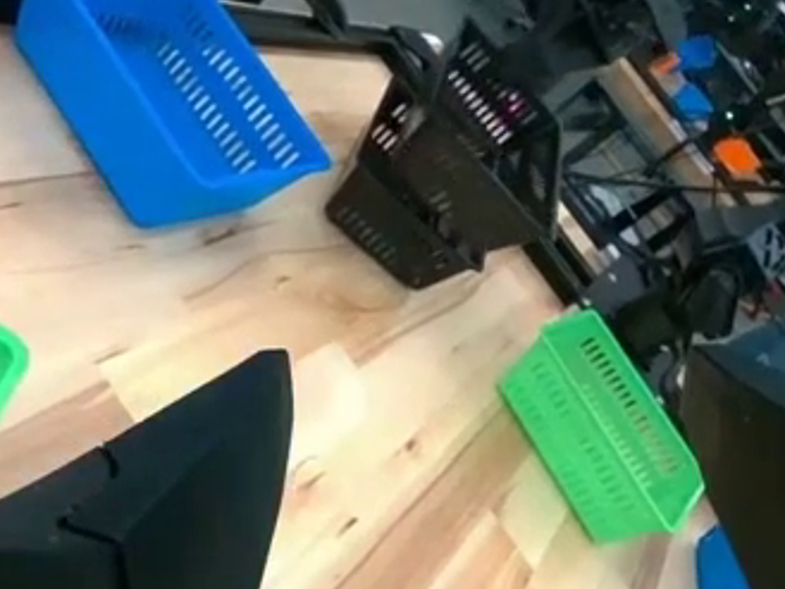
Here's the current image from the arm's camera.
Work out the camera-relative left/right, up/down and forward/back move that takes the green basket near (604, 435) to the spot where the blue basket near (110, 75) is.
(a) right: 26 cm / up: 20 cm / back: 14 cm (b) left: 26 cm / down: 20 cm / back: 14 cm (c) right: 26 cm / down: 20 cm / back: 14 cm (d) left: 26 cm / up: 20 cm / back: 14 cm
d

Is the green basket near (604, 435) under 20 cm wide?
(a) No (b) Yes
b

